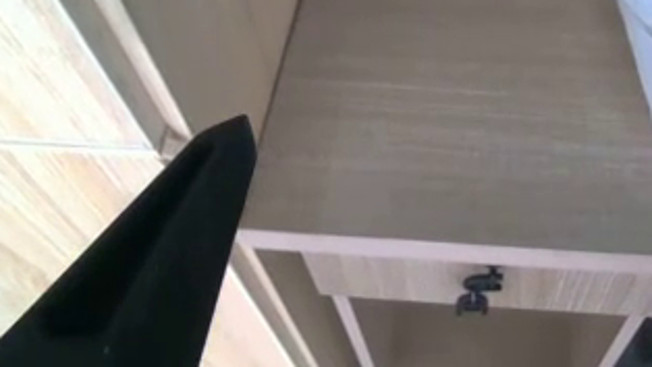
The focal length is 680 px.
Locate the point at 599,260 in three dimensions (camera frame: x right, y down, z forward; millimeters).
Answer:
(179, 51, 435)

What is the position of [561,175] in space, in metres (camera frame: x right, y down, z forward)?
(0.164, -0.005, 0.466)

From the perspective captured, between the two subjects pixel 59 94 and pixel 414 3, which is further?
pixel 414 3

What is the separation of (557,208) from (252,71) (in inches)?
9.03

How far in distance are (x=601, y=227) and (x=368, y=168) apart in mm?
165

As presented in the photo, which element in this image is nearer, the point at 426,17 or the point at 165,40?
the point at 165,40

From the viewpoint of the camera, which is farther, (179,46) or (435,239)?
(435,239)

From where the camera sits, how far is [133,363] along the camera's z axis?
0.301 feet

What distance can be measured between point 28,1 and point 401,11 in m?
0.33

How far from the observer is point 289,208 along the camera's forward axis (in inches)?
19.07

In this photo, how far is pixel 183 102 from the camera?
15.27 inches

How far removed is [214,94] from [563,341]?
0.75m

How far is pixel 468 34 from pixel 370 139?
12.8 cm

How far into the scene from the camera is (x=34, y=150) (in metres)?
0.40

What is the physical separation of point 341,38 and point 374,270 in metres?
0.19

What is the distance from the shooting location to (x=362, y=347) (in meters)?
0.78

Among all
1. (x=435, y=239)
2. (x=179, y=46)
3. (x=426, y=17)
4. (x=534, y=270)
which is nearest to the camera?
(x=179, y=46)

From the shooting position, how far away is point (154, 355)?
97 mm

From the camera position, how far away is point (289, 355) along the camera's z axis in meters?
0.67

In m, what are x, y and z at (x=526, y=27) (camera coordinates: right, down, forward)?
(0.162, -0.126, 0.543)

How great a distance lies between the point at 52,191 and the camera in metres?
0.44

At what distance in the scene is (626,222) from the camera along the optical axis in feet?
1.44

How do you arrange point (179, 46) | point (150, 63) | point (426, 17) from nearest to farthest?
point (150, 63), point (179, 46), point (426, 17)
